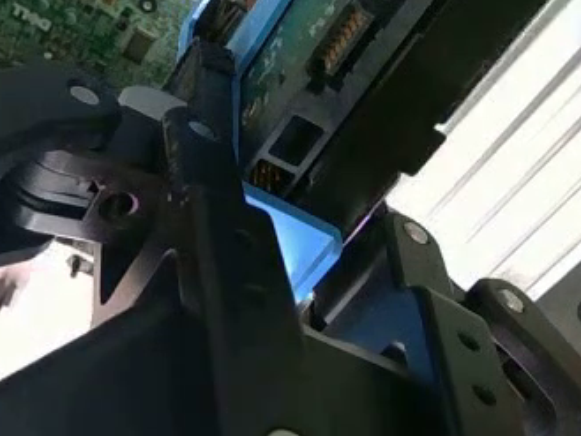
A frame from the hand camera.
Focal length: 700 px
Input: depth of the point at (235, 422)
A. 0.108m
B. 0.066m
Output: B
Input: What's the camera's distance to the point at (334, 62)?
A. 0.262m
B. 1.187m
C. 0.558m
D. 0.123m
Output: D
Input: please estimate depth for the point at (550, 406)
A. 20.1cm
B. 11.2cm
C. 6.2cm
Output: B
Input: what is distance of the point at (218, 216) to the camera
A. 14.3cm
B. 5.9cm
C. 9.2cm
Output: C
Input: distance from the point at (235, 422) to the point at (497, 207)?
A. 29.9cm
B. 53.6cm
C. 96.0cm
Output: B
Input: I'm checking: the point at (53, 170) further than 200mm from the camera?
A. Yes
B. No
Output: B
